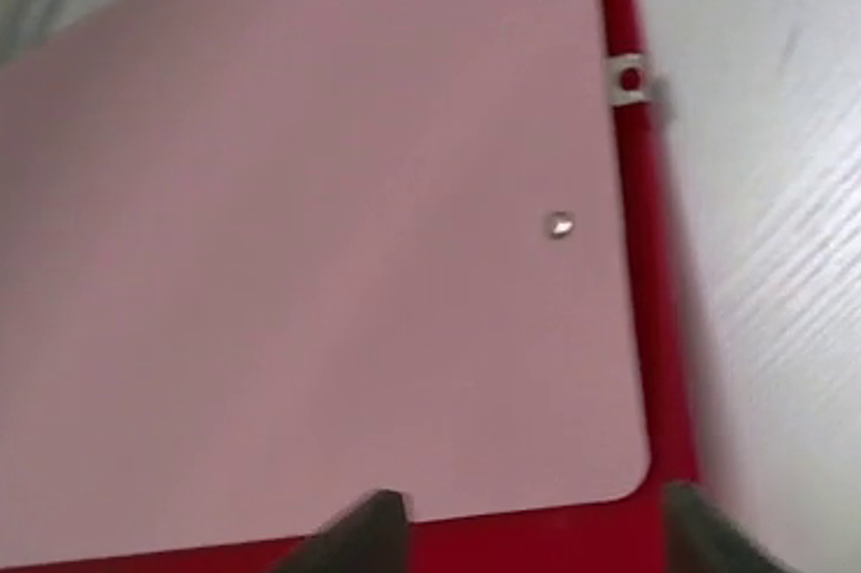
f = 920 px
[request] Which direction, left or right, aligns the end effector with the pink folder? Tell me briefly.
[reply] Left, no doubt.
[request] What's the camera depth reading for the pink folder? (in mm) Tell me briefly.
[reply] Looks like 296 millimeters.
